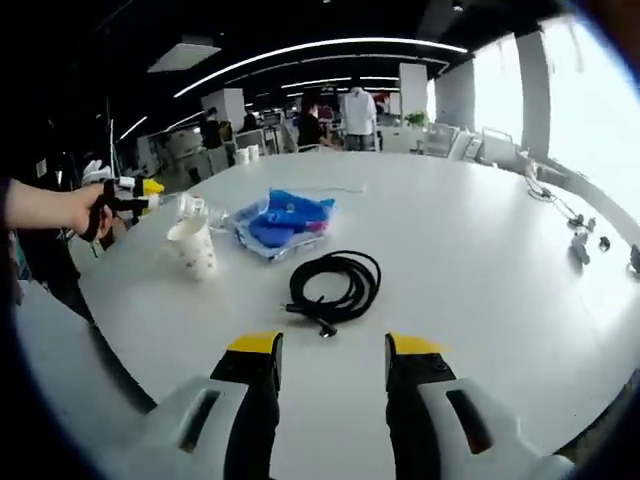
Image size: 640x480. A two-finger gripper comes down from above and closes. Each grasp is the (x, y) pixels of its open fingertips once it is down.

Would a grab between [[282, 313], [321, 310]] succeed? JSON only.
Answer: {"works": false, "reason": "finger_hits_object"}

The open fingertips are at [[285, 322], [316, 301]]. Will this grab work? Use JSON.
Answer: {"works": true}

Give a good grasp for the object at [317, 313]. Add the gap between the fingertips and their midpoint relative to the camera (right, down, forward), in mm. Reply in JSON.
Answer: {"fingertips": [[338, 287], [387, 281]], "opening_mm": 62, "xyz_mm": [40, 51, 253]}

